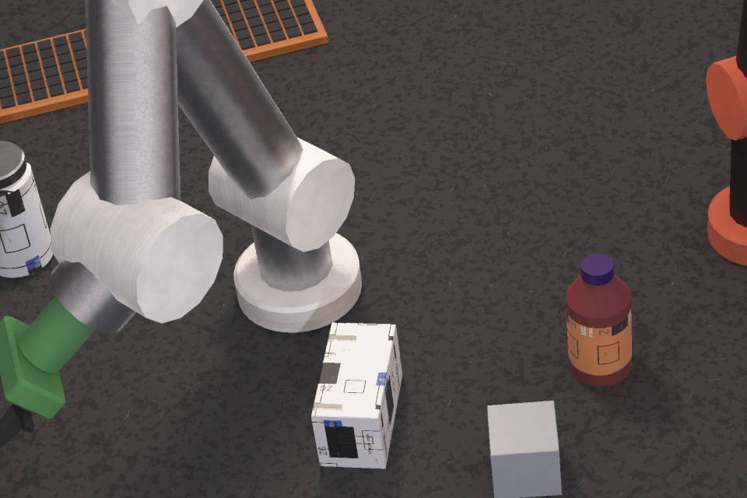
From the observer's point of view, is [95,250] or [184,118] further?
[184,118]

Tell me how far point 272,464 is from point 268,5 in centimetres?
71.8

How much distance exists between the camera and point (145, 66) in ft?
5.205

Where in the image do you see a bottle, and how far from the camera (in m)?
(599, 324), 1.806 m

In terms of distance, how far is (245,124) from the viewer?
5.803ft

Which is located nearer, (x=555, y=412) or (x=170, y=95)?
(x=170, y=95)

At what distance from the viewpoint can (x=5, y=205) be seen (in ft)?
6.518

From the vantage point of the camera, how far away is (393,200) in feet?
6.861

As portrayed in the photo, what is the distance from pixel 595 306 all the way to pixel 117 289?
1.531 feet

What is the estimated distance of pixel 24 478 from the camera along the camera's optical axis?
1.850 metres

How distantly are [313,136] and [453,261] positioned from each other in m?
0.267

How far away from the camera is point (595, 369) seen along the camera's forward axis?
1848 millimetres

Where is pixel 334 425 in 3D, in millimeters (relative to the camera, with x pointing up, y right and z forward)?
(-160, -36, 1781)

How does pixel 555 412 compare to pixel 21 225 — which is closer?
pixel 555 412

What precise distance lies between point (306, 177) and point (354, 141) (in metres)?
0.337

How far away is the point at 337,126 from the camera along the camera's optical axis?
219.4cm

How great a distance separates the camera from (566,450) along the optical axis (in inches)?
71.15

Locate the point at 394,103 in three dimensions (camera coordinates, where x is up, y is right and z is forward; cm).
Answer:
(16.4, 2.4, 221.3)
